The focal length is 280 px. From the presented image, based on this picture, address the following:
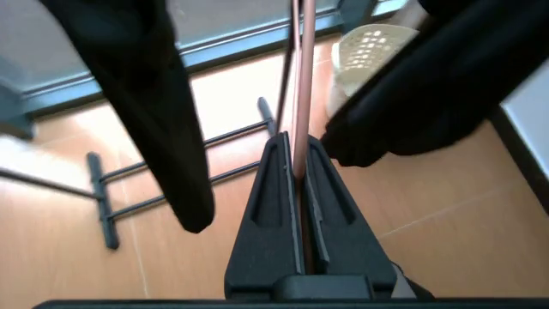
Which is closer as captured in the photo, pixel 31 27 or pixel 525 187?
pixel 31 27

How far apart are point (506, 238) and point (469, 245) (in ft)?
0.533

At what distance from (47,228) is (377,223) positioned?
1.321 metres

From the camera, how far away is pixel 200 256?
3.551 ft

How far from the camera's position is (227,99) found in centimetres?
126.7

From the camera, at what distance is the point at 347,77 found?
128.5cm

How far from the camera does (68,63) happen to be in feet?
3.768

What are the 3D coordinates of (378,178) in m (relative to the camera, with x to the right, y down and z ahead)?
(0.454, 0.103, 1.204)

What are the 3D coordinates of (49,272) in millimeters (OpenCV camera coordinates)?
(-848, 446, 1048)

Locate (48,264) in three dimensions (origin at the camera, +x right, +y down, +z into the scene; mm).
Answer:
(-858, 419, 1056)

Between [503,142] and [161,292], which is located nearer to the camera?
[161,292]

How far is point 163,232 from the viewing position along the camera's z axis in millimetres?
1101

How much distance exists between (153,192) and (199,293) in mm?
435

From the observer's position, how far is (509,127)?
1234 millimetres

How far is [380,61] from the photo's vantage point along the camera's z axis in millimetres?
1214

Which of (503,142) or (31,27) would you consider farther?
(503,142)

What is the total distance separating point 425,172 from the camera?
1.225 m

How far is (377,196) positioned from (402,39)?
63.4 centimetres

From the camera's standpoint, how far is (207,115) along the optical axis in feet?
4.059

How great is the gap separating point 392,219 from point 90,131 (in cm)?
133.9

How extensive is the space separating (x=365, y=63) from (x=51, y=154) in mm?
1404
